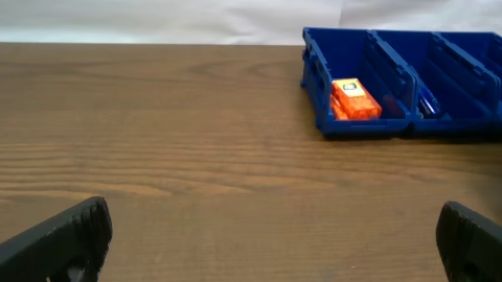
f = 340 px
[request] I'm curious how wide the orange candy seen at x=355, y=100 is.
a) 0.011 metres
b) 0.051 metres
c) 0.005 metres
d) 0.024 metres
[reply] b) 0.051 metres
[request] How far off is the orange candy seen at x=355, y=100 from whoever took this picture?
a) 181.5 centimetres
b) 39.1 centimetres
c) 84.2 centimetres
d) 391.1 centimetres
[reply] b) 39.1 centimetres
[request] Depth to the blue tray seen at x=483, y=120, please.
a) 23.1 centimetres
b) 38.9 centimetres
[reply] b) 38.9 centimetres
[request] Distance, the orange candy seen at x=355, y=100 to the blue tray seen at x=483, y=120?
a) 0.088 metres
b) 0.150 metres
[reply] b) 0.150 metres
